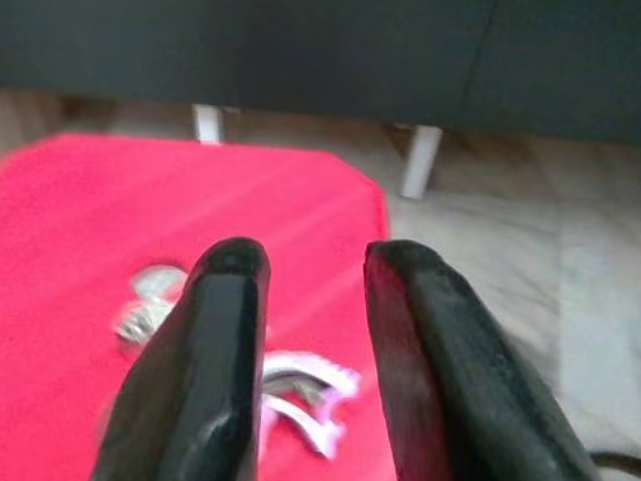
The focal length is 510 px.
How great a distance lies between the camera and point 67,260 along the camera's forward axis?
285 millimetres

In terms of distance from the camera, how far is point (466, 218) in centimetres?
97.9

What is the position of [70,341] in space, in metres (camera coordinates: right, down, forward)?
(-0.125, 0.050, 0.250)

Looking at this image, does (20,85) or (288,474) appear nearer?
(288,474)

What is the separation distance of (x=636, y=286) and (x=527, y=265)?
0.185 metres

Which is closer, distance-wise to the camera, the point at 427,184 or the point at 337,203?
the point at 337,203

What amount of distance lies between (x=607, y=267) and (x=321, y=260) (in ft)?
2.628

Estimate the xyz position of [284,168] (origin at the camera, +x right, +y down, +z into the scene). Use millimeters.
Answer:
(-26, -52, 370)

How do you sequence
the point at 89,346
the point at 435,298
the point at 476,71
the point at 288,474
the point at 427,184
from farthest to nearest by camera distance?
the point at 427,184
the point at 476,71
the point at 89,346
the point at 288,474
the point at 435,298

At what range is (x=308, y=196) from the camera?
1.154ft

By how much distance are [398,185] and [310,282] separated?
759 mm

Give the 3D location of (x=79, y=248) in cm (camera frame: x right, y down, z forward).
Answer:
(-14.0, 0.5, 29.2)

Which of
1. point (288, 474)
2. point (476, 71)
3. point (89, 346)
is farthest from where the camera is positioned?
point (476, 71)

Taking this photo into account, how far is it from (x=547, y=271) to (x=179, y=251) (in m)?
0.772

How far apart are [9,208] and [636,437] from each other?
79.3 centimetres

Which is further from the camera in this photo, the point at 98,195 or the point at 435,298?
the point at 98,195

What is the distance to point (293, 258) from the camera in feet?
1.012

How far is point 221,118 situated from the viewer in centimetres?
91.0

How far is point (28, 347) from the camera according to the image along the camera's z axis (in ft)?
0.805

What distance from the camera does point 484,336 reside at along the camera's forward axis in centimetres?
6.4

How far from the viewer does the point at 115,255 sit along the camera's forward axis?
0.957 ft

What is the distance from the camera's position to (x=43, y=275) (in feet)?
0.905

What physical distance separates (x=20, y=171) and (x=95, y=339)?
15.4 cm
